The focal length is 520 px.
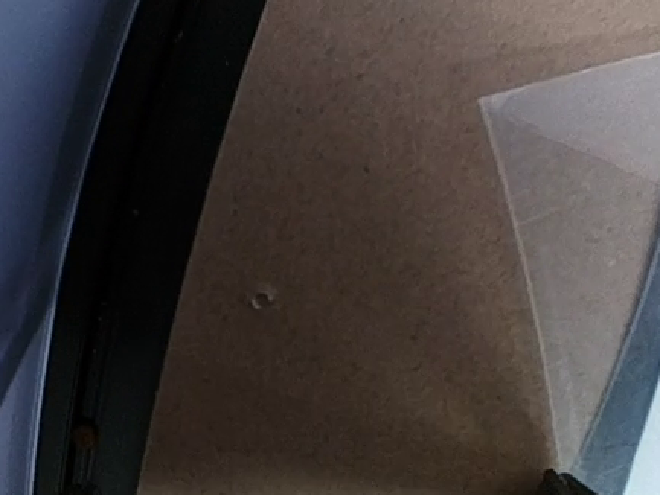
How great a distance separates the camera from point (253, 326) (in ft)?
0.284

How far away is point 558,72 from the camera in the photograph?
0.088 metres

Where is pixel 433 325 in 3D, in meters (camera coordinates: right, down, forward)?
(0.018, 0.014, 0.090)

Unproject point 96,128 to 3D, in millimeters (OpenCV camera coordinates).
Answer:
(-41, -21, 84)

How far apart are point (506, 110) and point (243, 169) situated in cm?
4.7

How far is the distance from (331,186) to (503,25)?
1.71 inches

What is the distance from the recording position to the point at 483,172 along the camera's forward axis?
8.8cm

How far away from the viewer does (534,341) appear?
0.093m

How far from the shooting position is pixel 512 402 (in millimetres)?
94

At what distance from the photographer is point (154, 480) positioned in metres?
0.088

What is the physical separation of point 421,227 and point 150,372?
5.3cm

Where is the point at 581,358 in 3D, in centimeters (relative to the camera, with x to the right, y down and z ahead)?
(5.0, 2.2, 9.4)

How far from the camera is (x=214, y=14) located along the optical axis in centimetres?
8.2

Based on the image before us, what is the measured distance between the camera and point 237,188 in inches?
3.31

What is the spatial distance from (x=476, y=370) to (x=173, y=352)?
5.4 cm

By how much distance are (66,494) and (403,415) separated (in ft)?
0.212

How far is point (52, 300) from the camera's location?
0.087 metres

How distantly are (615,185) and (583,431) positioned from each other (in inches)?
2.00
